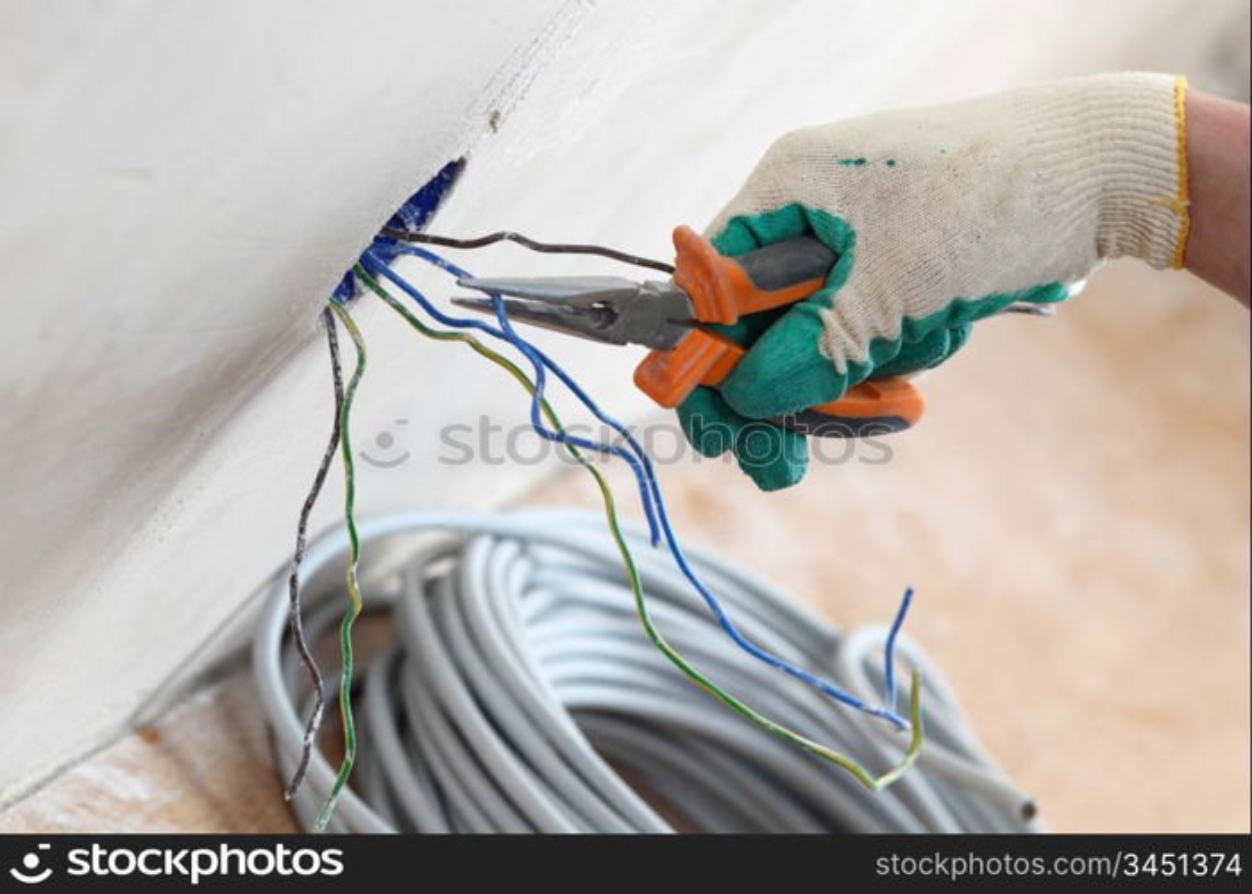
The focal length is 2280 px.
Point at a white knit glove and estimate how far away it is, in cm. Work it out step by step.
Pixel: (954, 224)
Opposite edges: (700, 399), (1183, 120)
Span in pixels = sqrt((1183 - 700)**2 + (399 - 120)**2) = 558 px
True span ~ 20.8 cm
Distance from the camera = focal length * true span / span in pixels = 2280 * 20.8 / 558 = 85.0 cm
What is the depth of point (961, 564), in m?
1.564
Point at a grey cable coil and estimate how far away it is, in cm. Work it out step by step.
Pixel: (596, 694)
Opposite edges: (258, 635), (1025, 796)
Span in pixels = sqrt((1025 - 258)**2 + (796 - 635)**2) = 784 px
True span ~ 42.8 cm
Distance from the camera = focal length * true span / span in pixels = 2280 * 42.8 / 784 = 124.5 cm
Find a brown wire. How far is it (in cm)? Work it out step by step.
Pixel: (528, 245)
Opposite edges: (385, 231), (671, 267)
Span in pixels = sqrt((671 - 385)**2 + (267 - 231)**2) = 288 px
True span ~ 10.6 cm
Distance from the camera = focal length * true span / span in pixels = 2280 * 10.6 / 288 = 83.9 cm
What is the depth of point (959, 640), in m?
1.495
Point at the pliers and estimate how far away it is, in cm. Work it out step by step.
Pixel: (689, 319)
Opposite edges: (458, 281), (920, 394)
Span in pixels = sqrt((920 - 458)**2 + (394 - 281)**2) = 476 px
True span ~ 17.8 cm
Distance from the camera = focal length * true span / span in pixels = 2280 * 17.8 / 476 = 85.3 cm
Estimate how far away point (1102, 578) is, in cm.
159.0
